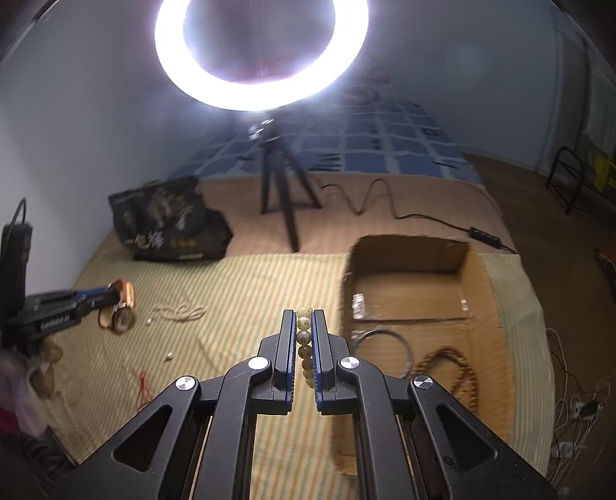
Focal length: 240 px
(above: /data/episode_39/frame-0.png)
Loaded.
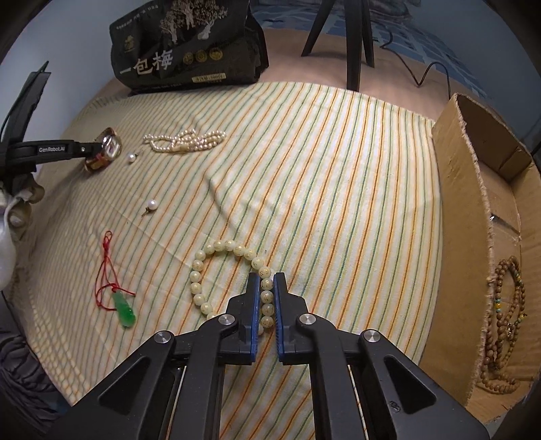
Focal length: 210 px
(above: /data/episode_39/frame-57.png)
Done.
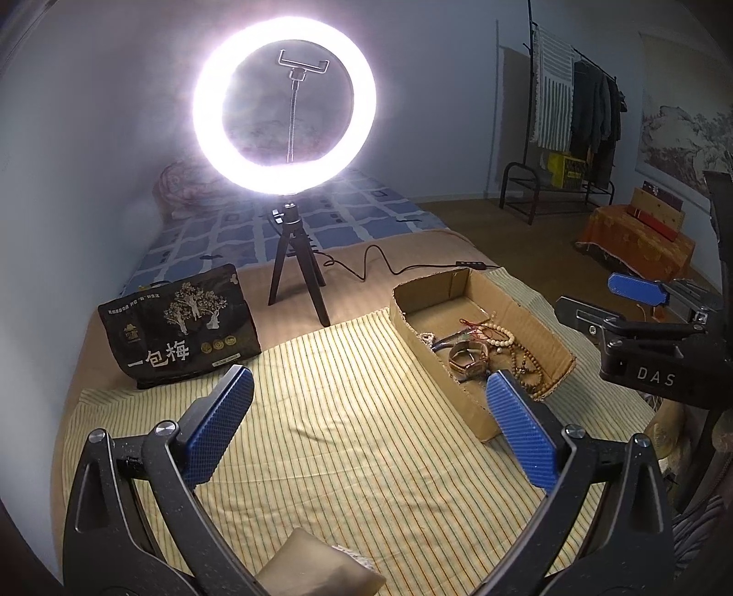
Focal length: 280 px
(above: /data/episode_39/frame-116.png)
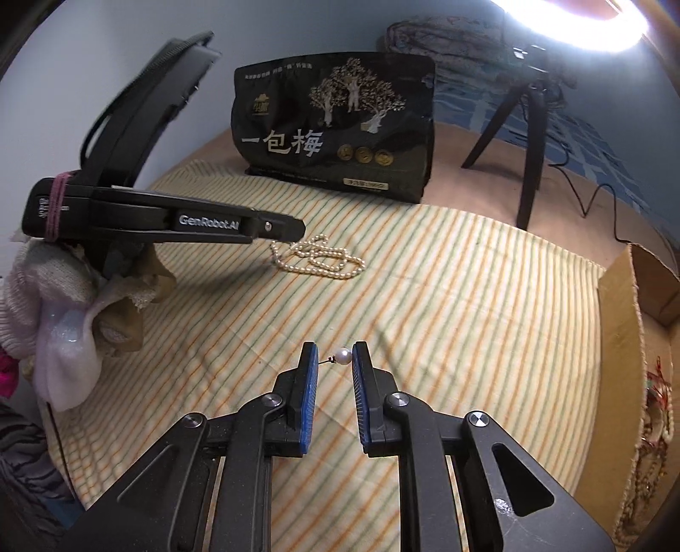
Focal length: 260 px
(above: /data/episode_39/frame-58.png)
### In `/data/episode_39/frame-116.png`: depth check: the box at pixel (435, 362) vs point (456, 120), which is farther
Point (456, 120), I'd say.

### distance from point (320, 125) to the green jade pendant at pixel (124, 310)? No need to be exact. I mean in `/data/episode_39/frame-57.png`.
About 23 centimetres apart.

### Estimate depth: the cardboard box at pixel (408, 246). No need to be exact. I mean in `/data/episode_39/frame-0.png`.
Looks like 28 centimetres.

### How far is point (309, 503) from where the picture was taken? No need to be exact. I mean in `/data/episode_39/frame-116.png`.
That's 23 centimetres.

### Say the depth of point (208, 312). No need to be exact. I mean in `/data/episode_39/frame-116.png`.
It's 35 centimetres away.

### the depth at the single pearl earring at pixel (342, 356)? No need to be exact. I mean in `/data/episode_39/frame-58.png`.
Somewhere near 13 centimetres.

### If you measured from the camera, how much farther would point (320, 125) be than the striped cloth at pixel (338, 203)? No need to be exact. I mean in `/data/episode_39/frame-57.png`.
Around 3 centimetres, I think.

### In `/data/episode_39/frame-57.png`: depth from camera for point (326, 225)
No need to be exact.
14 centimetres or so.

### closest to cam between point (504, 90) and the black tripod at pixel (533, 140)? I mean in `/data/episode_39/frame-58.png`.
The black tripod at pixel (533, 140), by the look of it.

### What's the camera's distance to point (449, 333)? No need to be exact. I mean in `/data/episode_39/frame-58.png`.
Close to 17 centimetres.

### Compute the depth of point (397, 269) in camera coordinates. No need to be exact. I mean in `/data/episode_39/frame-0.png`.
I'd estimate 31 centimetres.

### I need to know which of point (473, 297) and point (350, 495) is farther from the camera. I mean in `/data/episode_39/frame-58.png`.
It's point (473, 297).

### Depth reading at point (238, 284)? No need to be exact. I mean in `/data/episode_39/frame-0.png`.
Maybe 34 centimetres.

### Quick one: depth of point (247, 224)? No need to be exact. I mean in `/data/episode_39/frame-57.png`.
Somewhere near 14 centimetres.

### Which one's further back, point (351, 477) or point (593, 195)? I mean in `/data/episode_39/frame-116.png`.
Point (593, 195) is the more distant one.

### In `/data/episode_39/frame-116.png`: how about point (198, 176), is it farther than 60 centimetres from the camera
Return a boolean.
True

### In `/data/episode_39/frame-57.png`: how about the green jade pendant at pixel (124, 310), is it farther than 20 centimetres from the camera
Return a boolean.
False

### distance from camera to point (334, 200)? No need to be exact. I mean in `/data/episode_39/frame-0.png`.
Looks like 46 centimetres.

